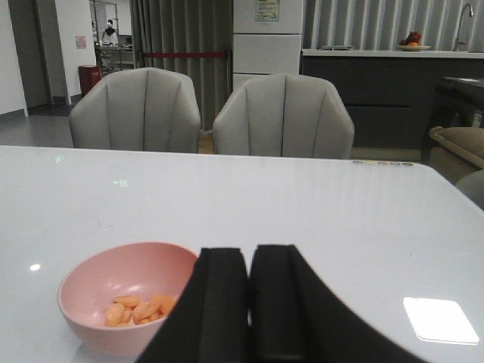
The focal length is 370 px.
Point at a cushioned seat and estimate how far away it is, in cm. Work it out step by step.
Position in the image: (141, 109)
Endpoints: (75, 106), (198, 111)
Size in the image = √((198 − 75)² + (111 − 106)²) = 123 px
Actual size ≈ 44.1 cm
Distance = focal length × actual size / size in the image = 370 × 44.1 / 123 = 132.7 cm
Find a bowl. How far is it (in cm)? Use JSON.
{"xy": [144, 270], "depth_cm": 41.3}
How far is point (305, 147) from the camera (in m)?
1.318
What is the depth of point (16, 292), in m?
0.424
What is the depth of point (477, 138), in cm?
139.9
